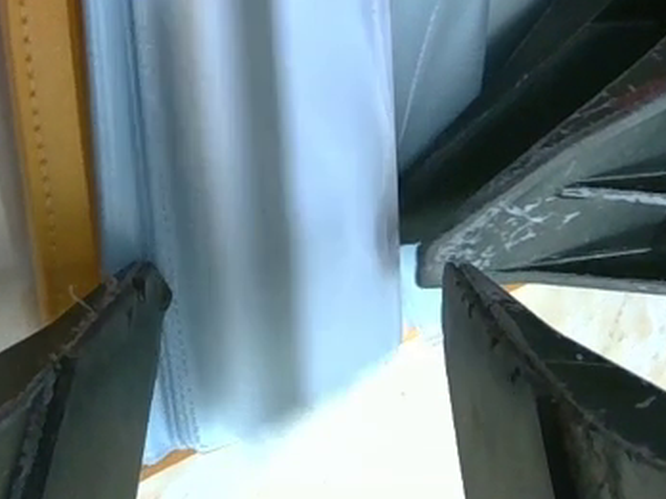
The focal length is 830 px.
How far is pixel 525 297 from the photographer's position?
25.7 centimetres

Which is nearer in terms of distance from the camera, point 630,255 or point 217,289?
point 217,289

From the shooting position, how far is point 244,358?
165 millimetres

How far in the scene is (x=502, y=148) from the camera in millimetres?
192

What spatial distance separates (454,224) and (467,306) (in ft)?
0.15

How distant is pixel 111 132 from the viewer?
0.468 feet

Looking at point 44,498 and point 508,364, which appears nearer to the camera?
point 44,498

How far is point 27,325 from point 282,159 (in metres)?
0.06

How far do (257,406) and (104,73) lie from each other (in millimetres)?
73

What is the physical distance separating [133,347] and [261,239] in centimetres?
4.2

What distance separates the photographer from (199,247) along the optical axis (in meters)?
0.15

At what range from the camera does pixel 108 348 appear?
0.11 metres

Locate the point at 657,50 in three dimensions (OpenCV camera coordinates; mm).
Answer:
(64, -40, 164)

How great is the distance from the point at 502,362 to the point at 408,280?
105 mm

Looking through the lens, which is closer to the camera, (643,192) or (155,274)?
(155,274)

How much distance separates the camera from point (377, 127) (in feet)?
0.57

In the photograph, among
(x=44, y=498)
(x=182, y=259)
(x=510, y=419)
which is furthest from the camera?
(x=182, y=259)

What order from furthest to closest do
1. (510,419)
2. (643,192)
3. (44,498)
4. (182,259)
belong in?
(643,192) → (182,259) → (510,419) → (44,498)

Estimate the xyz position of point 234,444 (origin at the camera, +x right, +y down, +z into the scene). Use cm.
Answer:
(-2.2, 4.3, 18.5)

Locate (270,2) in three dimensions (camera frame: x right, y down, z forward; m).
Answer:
(-0.011, -0.045, 0.146)

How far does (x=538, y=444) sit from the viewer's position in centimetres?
9.3

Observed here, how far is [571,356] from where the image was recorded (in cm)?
10.3

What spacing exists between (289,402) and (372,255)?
0.118 ft
